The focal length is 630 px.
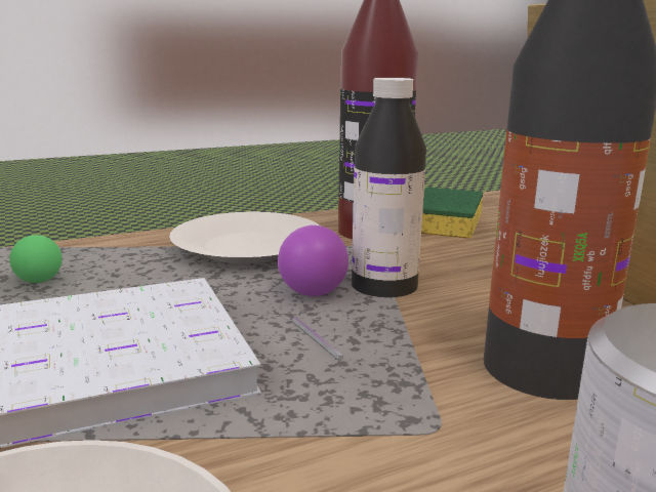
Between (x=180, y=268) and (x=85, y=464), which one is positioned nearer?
(x=85, y=464)

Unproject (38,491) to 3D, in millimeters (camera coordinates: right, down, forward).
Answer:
(-113, 95, 245)

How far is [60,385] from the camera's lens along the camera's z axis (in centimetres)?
33.7

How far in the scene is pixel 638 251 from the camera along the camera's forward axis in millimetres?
485

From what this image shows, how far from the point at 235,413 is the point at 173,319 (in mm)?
96

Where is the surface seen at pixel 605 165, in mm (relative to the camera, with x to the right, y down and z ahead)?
(143, -41, 324)

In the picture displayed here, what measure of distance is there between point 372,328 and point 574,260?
0.523 feet

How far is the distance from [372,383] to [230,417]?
0.089m

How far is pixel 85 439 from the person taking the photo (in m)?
0.325

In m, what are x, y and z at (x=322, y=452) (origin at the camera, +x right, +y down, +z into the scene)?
(-0.003, 0.105, 0.318)

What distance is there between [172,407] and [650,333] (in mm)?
248

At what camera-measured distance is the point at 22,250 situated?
50.5cm

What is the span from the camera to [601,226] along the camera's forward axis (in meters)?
0.334

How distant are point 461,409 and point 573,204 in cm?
12.9

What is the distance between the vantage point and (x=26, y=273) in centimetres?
50.7

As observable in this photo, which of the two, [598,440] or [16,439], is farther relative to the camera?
[16,439]

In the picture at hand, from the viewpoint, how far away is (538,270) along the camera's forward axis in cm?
35.0

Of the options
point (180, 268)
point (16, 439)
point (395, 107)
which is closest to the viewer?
point (16, 439)

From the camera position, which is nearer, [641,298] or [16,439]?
[16,439]

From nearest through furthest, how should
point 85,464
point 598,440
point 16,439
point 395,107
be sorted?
point 598,440, point 85,464, point 16,439, point 395,107

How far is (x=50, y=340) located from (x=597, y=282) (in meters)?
0.323

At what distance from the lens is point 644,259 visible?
0.480 metres

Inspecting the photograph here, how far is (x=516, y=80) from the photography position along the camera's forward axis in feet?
1.131
